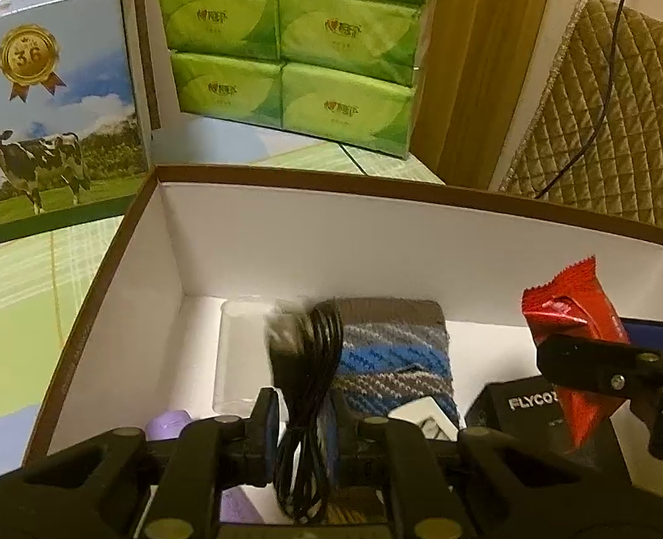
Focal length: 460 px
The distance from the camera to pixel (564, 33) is 61 cm.
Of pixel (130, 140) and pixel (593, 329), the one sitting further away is pixel (130, 140).
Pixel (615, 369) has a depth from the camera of 13 cm.
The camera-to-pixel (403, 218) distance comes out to 25 cm.
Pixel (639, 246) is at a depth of 25 cm.
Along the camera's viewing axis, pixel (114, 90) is 29 cm out.
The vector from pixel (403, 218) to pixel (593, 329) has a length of 13 cm.
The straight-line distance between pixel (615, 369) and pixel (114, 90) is 34 cm.
